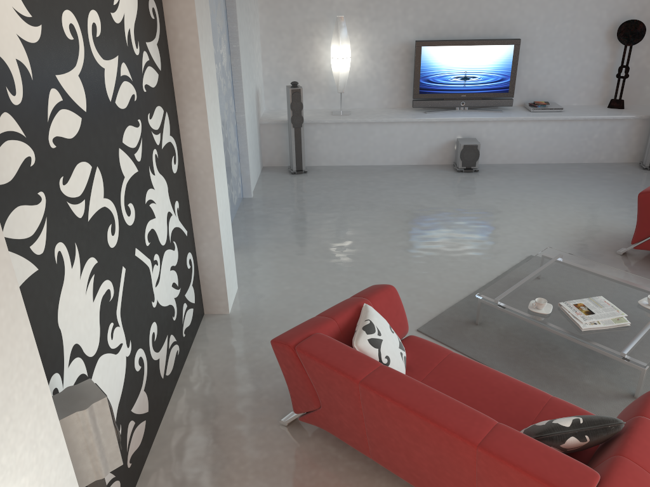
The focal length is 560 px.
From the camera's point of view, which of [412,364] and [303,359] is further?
[412,364]

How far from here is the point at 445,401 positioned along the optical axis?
8.02 feet

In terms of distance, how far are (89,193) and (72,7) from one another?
0.76m

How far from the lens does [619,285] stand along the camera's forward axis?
4.15 m

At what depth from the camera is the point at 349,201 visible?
21.5 ft

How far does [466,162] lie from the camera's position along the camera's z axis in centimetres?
731

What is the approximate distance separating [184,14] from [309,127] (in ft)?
13.4

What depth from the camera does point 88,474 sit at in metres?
2.00

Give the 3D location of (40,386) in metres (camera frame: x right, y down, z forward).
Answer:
(-0.84, 0.43, 1.67)

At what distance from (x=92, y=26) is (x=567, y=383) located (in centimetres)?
338

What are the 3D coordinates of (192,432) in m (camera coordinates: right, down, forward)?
(-0.78, 1.11, 3.31)

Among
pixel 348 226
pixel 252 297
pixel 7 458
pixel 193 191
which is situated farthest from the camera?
pixel 348 226

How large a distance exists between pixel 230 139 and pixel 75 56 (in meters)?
3.65

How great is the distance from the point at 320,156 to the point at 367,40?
167 centimetres

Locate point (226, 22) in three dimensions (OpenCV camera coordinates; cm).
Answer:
(-102, -228, 581)

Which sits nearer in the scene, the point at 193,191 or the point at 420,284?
the point at 193,191

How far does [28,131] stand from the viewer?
77.9 inches

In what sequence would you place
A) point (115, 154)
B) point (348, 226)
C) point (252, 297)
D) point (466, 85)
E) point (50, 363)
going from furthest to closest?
point (466, 85) → point (348, 226) → point (252, 297) → point (115, 154) → point (50, 363)

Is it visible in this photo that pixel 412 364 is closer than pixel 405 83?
Yes

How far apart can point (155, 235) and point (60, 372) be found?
1.24 meters

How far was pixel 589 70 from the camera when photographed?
25.2 feet

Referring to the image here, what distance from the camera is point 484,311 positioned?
438 cm

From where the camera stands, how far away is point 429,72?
7.51m
